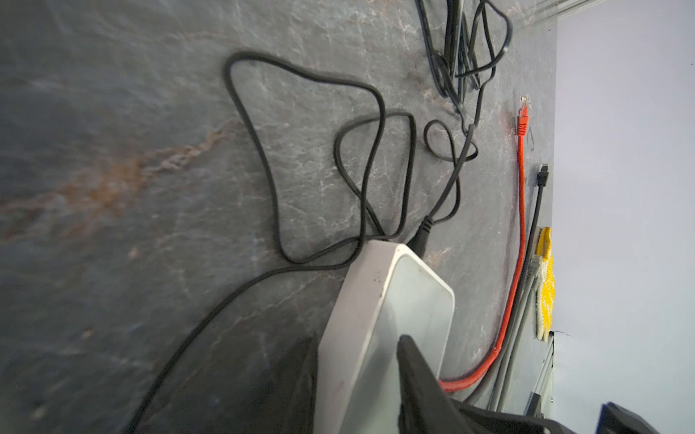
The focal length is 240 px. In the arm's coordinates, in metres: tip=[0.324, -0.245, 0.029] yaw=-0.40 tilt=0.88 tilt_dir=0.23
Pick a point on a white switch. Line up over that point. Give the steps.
White switch: at (388, 311)
Going straight down, the gripper lands at: (349, 355)
Offset right in the image ≈ 0.013 m
Offset up in the image ≈ 0.014 m
Image right, in the arm's axes = (cos(yaw), sin(yaw)) = (cos(-0.40), sin(-0.40)) = (0.921, -0.389)
Image up, in the arm's axes = (-sin(yaw), cos(yaw)) = (0.389, 0.921)
Move = offset right * image right + offset up * image up = 0.013 * (0.921, -0.389) + 0.014 * (0.389, 0.921) = (0.017, 0.008) m
Goal = tip + move = (0.324, -0.245) + (0.017, 0.008) = (0.341, -0.237) m
Distance to move = sqrt(0.017^2 + 0.008^2) = 0.019 m
Lined up before moving (within 0.02 m)? 0.019 < 0.02, so yes
